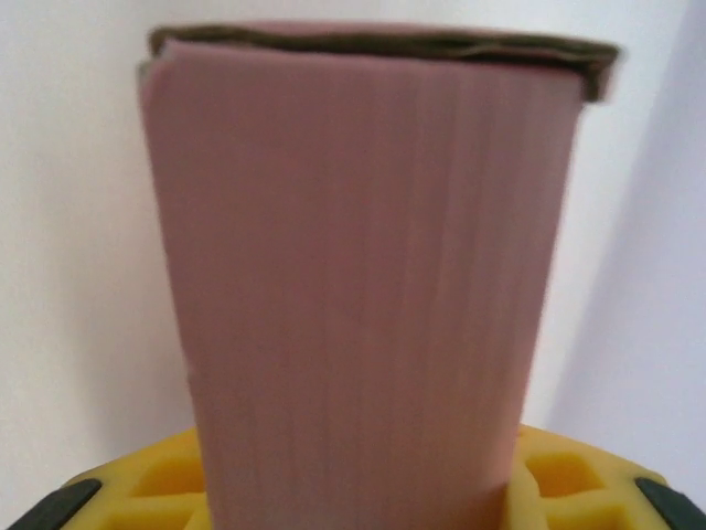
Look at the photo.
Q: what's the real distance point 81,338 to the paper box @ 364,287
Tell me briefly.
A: The 3D distance between point 81,338 and the paper box @ 364,287 comes to 9.7 centimeters.
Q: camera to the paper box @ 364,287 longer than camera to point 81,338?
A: no
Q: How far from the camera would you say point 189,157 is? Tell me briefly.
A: From where the picture was taken, point 189,157 is about 4.4 centimeters away.
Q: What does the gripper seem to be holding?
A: A pink cardboard box
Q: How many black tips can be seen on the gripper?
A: Two
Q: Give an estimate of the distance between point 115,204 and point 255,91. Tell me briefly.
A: Straight-line distance, point 115,204 to point 255,91: 8.1 centimeters.
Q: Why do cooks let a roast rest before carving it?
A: So it keeps more of its juices
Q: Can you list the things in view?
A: A pink cardboard box, yellow gripper fingers with black tips, and a pale background
